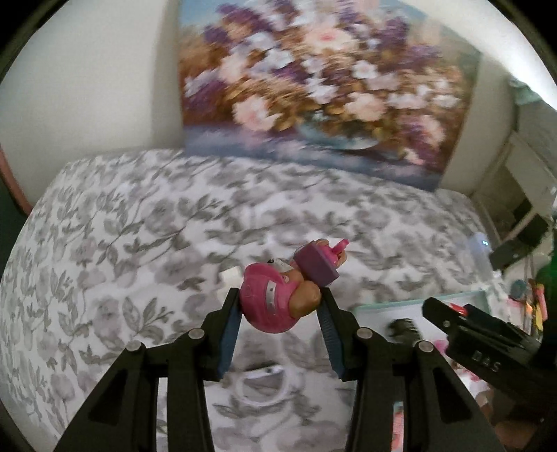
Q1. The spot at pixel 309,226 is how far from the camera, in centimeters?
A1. 32.3 cm

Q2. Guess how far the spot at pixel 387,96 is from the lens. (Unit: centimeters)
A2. 28.6 cm

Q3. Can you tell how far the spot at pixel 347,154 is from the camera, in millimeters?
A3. 387 mm

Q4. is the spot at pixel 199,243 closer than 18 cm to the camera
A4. no

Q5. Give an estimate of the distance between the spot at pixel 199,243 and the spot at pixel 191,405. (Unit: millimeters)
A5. 264 mm

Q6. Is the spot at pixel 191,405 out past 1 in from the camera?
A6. yes

